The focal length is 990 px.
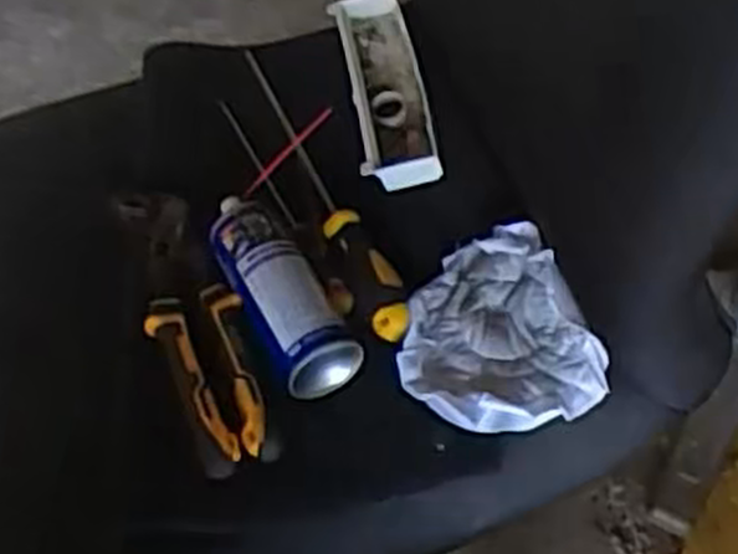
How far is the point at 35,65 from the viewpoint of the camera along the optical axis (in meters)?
1.67

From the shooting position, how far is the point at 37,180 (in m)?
0.83

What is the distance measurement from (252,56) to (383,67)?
0.366 ft

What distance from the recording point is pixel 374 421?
26.24 inches

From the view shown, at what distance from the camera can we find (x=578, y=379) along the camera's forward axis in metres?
0.66

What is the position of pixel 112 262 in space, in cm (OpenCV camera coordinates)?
(-17.8, -1.3, 73.9)

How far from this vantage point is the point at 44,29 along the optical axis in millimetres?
1682

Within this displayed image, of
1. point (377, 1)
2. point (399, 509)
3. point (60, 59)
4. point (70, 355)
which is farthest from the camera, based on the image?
point (60, 59)

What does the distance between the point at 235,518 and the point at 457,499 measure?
0.442ft

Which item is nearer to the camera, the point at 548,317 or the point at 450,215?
the point at 548,317

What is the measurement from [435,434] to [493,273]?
122 mm

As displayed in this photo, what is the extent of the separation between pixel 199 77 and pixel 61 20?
952 mm

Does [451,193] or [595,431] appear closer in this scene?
[595,431]

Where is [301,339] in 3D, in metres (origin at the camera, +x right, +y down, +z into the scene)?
(-0.041, 0.039, 0.662)

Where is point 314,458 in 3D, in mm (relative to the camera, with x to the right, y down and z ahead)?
(-31, 112, 650)

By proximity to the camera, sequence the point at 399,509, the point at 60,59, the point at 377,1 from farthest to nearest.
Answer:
the point at 60,59 > the point at 377,1 > the point at 399,509

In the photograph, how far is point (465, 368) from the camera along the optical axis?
2.204 ft

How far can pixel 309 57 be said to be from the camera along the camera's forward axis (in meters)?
0.84

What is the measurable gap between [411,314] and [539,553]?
0.59 metres

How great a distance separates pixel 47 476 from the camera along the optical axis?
680mm

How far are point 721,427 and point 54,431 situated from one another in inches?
31.18

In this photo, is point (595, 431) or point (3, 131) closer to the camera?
point (595, 431)

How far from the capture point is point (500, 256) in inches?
27.75
